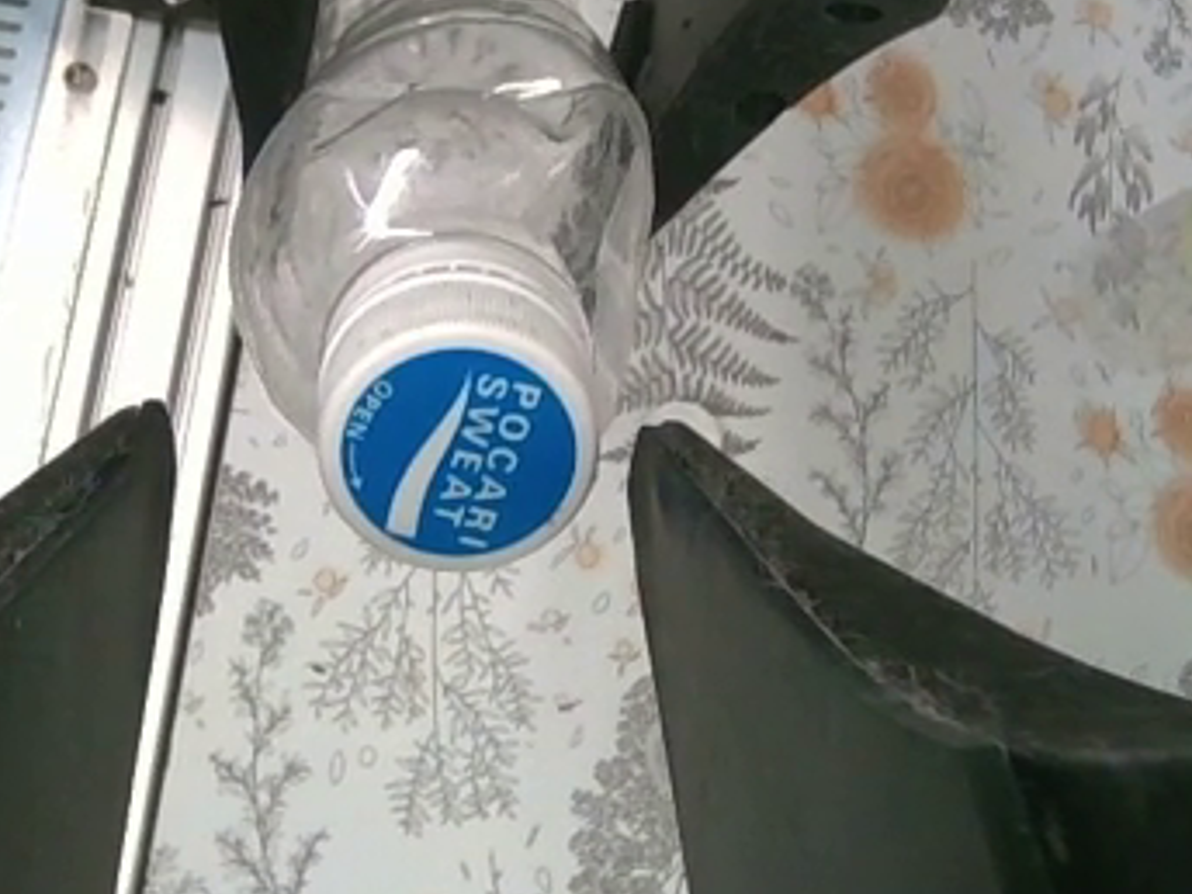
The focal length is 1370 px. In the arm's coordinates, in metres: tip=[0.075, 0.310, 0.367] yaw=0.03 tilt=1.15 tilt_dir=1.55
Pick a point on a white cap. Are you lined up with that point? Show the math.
White cap: pixel (459, 424)
Spot straight below the gripper: (399, 446)
Error right in the picture ≈ 0.005 m
Error up in the picture ≈ 0.001 m
Picture right, in the arm's axes = (cos(yaw), sin(yaw)) = (cos(0.03), sin(0.03)) = (1.000, 0.030)
Picture up, in the arm's axes = (-sin(yaw), cos(yaw)) = (-0.030, 1.000)
Move = error right * picture right + error up * picture up = 0.005 * (1.000, 0.030) + 0.001 * (-0.030, 1.000) = (0.005, 0.001) m
Goal = tip + move = (0.075, 0.310) + (0.005, 0.001) = (0.080, 0.311) m
Length of the move = sqrt(0.005^2 + 0.001^2) = 0.005 m
Lined up (within 0.02 m)? 0.005 < 0.02, so yes
